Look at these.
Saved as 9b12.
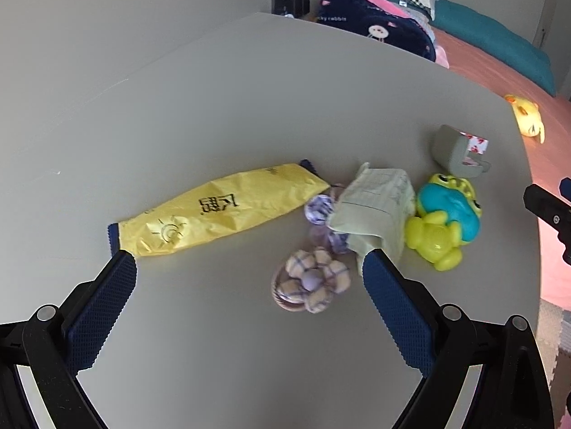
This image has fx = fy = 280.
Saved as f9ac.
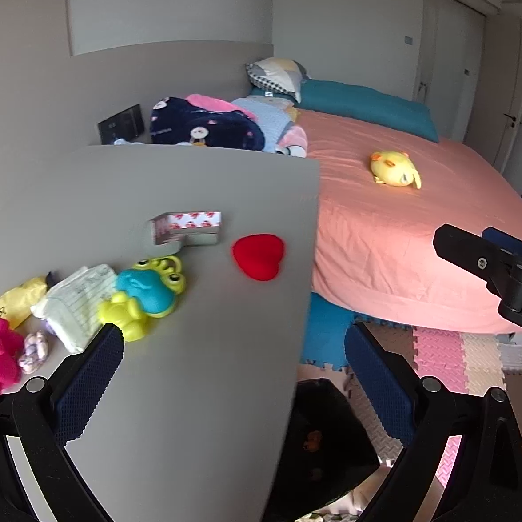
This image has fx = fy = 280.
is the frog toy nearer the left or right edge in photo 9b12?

Right

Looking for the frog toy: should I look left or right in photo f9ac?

Left

